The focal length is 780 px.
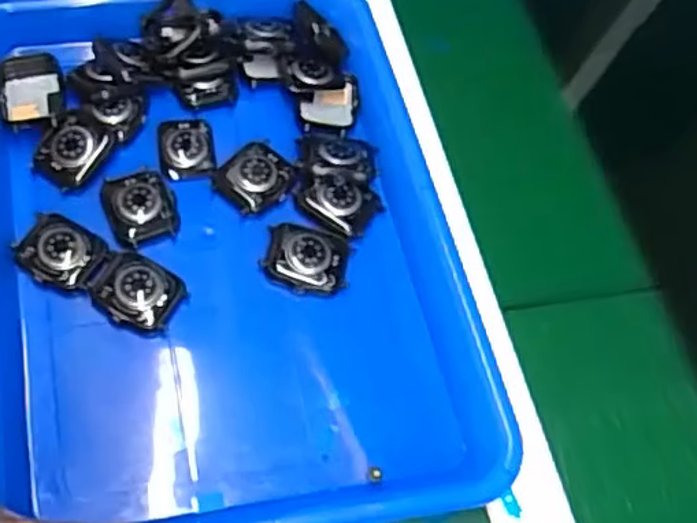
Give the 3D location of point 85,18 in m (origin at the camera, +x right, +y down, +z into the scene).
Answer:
(-0.162, -0.150, 0.463)

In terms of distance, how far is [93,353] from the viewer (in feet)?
1.26

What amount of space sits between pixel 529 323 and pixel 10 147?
305 millimetres

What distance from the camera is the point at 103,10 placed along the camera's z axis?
46.3 centimetres

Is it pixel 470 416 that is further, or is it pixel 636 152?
pixel 636 152

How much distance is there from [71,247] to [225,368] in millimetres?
103

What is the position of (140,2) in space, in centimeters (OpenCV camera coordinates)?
(-12.7, -15.9, 46.6)

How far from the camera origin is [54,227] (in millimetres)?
399

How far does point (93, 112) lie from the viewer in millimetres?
434

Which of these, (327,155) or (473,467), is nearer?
(473,467)

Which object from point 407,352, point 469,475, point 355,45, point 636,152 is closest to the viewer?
point 469,475

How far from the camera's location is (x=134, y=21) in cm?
47.3

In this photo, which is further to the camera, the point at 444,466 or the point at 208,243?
the point at 208,243

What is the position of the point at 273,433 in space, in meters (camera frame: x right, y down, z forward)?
(-0.038, 0.086, 0.389)

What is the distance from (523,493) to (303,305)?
0.14 m

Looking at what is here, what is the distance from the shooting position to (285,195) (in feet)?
1.46

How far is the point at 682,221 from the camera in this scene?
32.47 inches

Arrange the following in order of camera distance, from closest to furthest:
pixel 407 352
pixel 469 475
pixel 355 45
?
pixel 469 475
pixel 407 352
pixel 355 45

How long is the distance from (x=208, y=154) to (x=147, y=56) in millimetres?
69

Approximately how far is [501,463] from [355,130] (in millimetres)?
204

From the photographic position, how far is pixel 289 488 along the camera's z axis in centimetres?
37.5

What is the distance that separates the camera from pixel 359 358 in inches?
16.26

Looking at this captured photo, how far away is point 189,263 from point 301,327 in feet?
0.23
